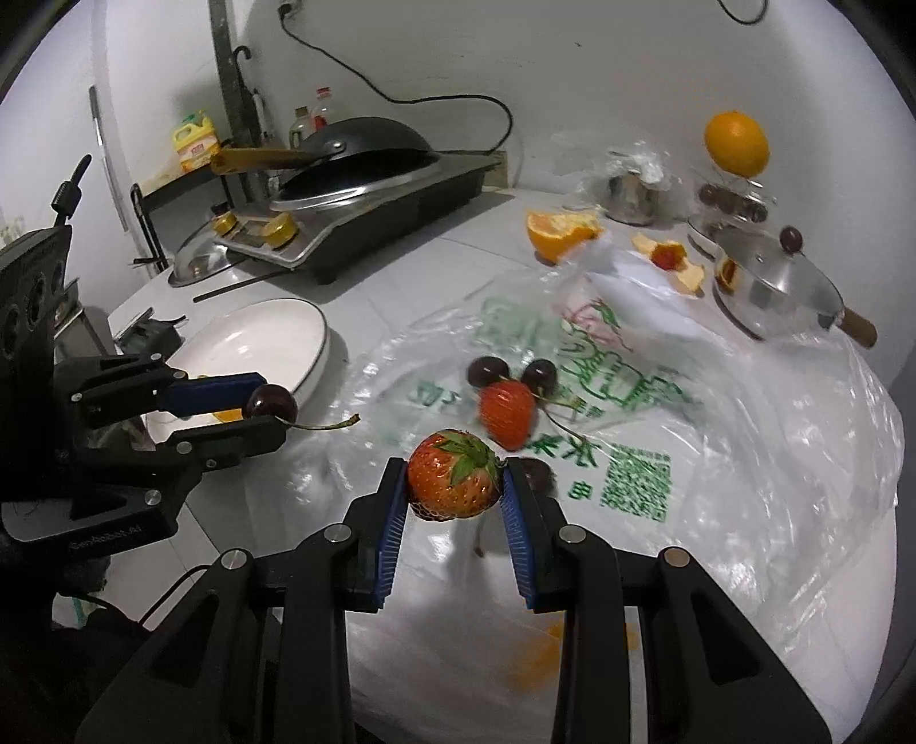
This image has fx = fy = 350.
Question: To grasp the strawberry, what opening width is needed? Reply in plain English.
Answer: The strawberry: about 0.03 m.

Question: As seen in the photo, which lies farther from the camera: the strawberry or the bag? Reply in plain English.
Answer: The bag is further.

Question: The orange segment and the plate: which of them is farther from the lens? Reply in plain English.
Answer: Probably the plate.

